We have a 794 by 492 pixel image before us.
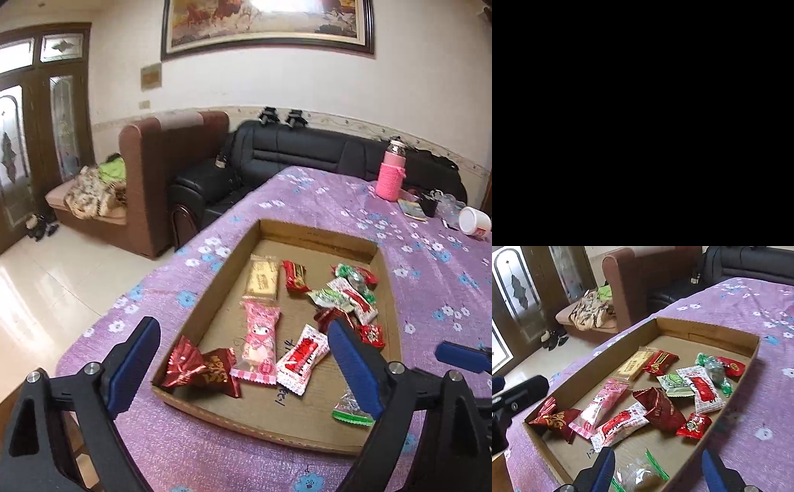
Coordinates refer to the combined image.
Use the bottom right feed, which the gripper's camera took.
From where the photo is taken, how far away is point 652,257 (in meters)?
1.35

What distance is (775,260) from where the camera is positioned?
1.06 meters

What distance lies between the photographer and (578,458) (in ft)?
0.69

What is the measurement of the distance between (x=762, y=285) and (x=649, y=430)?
0.64 m

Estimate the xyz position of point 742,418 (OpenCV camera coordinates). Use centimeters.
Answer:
(11.4, 5.5, 20.4)

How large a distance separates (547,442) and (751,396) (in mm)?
282

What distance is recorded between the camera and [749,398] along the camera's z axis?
22.3 centimetres

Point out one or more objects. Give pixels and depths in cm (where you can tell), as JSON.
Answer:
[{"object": "green-edged clear packet", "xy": [640, 477]}, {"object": "cardboard tray", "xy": [752, 351]}, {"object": "pink packet", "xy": [604, 404], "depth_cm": 24.6}]

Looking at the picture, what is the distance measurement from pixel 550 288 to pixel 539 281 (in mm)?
231

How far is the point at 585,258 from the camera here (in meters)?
2.94

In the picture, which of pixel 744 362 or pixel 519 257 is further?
pixel 519 257

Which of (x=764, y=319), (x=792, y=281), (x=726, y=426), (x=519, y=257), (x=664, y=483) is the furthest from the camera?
(x=519, y=257)

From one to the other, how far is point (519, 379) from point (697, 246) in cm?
259.0

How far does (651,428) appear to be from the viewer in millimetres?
220

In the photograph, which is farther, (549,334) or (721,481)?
(549,334)

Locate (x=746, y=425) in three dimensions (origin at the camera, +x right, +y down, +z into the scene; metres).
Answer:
(0.116, 0.060, 0.195)

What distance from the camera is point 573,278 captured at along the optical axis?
2.94 m

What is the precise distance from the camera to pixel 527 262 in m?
2.28
